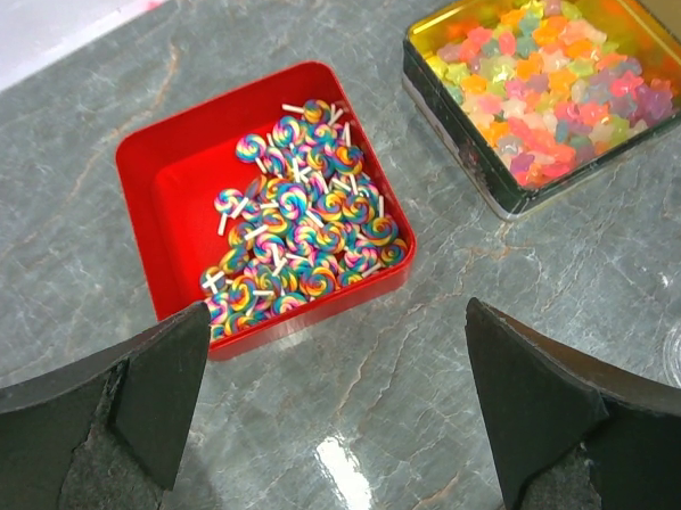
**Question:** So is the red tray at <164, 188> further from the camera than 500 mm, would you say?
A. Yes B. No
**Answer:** B

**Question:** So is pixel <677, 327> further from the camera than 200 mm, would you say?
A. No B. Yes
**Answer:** B

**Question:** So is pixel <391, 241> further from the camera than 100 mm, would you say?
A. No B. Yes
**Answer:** B

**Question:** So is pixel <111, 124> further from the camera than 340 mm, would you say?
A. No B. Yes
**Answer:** B

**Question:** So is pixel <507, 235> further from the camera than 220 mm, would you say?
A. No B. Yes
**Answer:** B

